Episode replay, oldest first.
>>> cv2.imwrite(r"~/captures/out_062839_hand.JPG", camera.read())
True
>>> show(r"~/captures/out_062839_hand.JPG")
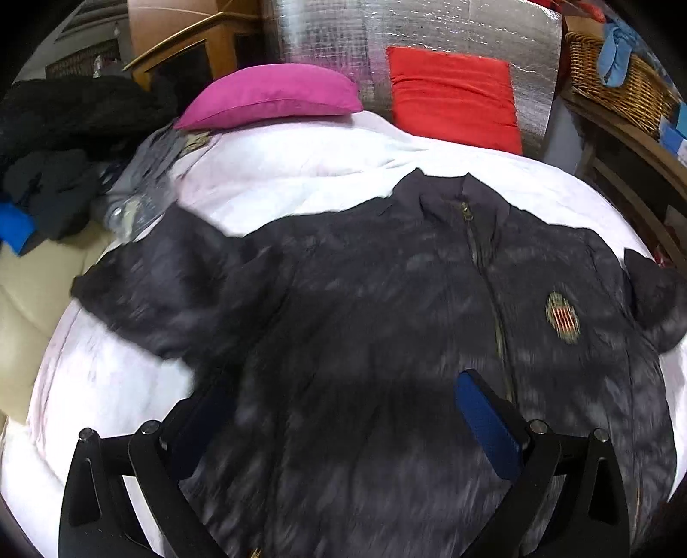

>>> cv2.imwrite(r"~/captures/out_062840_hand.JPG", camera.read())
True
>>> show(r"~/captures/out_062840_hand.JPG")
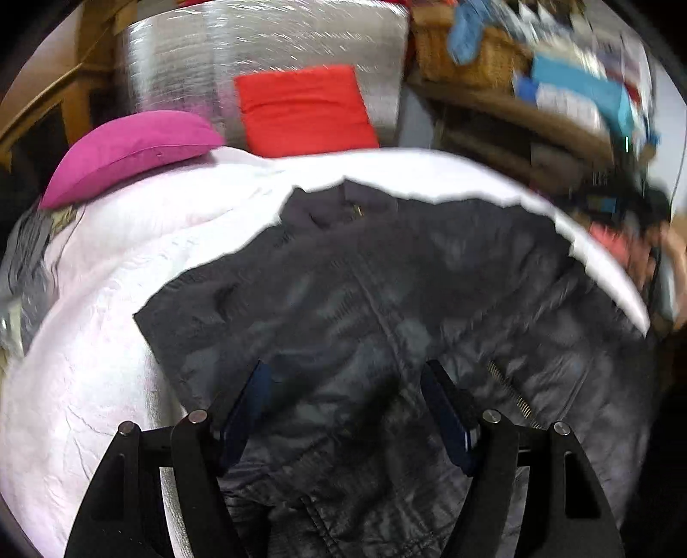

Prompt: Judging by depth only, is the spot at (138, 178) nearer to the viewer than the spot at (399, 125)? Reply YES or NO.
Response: YES

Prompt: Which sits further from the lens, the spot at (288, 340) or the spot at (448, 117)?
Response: The spot at (448, 117)

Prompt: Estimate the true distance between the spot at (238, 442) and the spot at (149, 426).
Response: Roughly 15.5 centimeters

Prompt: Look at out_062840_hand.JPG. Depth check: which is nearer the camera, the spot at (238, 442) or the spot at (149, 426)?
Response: The spot at (238, 442)

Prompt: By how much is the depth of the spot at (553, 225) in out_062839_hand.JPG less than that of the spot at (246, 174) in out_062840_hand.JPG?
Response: 17.0 centimeters

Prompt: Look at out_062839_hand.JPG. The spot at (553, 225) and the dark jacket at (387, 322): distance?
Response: Roughly 28.8 centimeters

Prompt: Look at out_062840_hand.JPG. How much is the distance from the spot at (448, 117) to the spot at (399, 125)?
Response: Roughly 23.6 centimeters

